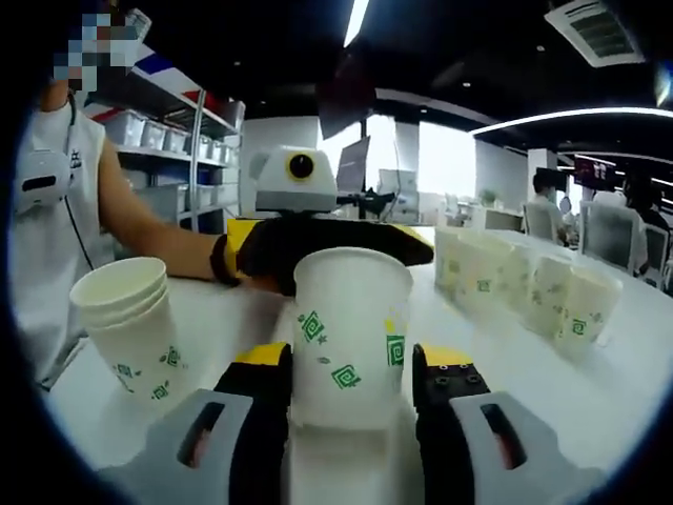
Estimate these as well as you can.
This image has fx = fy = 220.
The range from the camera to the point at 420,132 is 4.61 m.
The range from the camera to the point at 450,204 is 4.09 m.
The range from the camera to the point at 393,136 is 4.36 m.
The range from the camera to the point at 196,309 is 0.21 m.
